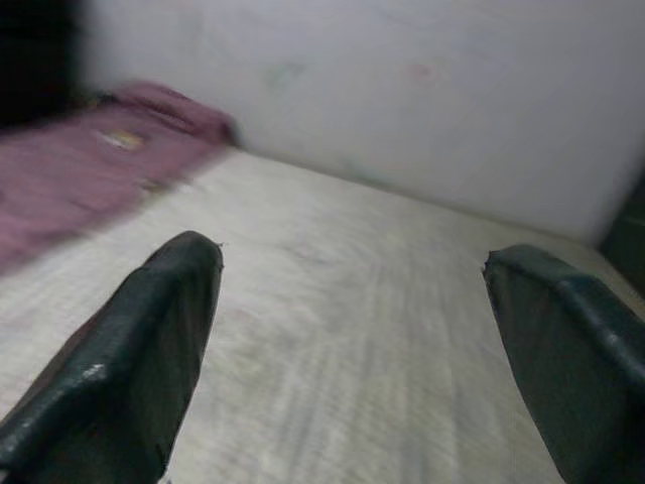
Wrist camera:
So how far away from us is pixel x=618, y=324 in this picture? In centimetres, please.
6.4
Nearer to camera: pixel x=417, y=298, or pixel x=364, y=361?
pixel x=364, y=361
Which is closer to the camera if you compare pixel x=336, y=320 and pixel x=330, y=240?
pixel x=336, y=320
